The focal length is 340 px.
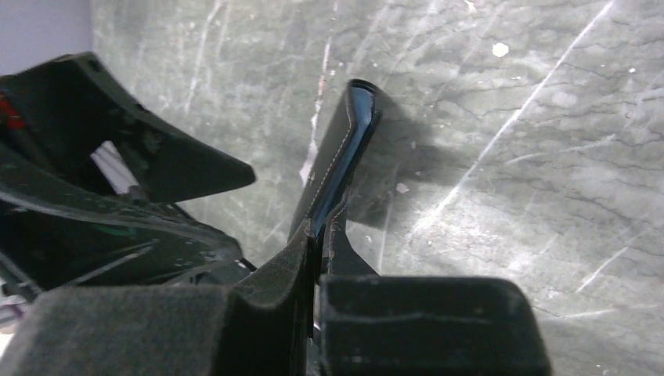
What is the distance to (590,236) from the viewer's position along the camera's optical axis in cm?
15.9

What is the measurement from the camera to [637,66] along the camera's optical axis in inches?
5.54

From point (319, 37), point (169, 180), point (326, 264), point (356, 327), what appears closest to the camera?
point (356, 327)

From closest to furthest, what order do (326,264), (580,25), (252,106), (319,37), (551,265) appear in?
(326,264) < (580,25) < (551,265) < (319,37) < (252,106)

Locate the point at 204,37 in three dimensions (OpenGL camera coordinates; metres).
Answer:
(-0.134, 0.149, -0.339)

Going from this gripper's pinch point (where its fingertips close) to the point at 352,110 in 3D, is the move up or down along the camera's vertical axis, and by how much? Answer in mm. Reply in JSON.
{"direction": "up", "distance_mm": 59}

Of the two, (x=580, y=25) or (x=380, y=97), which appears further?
(x=380, y=97)

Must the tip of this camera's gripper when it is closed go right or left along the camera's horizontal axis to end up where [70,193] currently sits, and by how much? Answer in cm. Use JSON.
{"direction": "left", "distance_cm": 10.3}

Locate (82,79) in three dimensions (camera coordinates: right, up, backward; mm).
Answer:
(-141, 59, -185)

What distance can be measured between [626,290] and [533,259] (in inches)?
1.52

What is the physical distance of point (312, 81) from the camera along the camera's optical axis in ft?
0.84

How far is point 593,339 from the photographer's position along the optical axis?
0.16 m

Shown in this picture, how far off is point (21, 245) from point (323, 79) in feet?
0.63

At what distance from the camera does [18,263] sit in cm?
13.3

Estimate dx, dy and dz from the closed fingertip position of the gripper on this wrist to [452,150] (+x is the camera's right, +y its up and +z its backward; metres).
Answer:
(0.071, 0.039, -0.046)

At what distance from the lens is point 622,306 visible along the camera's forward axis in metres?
0.15

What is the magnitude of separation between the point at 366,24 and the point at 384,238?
14.2cm

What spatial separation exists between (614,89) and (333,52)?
16.3cm

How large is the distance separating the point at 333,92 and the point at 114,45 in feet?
1.39

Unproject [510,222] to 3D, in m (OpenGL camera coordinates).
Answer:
(0.092, -0.020, -0.181)

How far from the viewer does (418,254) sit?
0.22m

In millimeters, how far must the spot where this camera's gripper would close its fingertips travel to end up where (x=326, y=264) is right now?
56

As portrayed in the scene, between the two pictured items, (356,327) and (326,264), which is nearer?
(356,327)

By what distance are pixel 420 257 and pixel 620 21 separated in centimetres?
15.3

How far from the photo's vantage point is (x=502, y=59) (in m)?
0.17

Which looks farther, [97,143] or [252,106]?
[252,106]

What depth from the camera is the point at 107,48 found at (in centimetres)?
50.5
